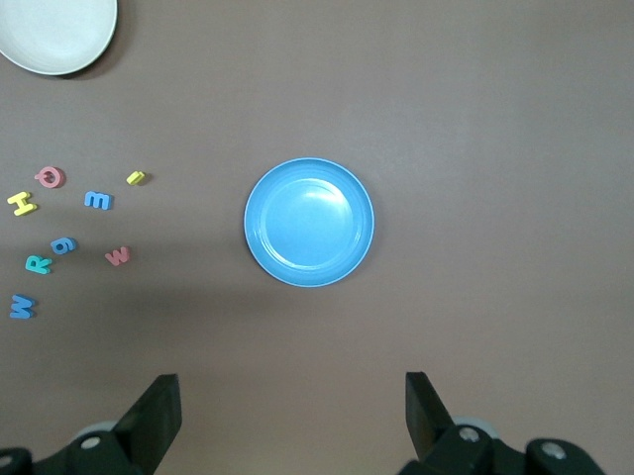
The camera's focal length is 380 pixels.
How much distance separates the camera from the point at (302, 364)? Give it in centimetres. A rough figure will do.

It's roughly 64 cm from the lens.

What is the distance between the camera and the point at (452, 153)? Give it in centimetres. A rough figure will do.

I'd estimate 60 cm.

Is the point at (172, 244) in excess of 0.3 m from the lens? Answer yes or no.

Yes

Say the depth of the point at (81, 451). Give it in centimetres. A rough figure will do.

Its depth is about 10 cm.

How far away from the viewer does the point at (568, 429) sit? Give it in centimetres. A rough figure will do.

It's about 65 cm away.

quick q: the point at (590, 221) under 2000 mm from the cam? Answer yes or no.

Yes

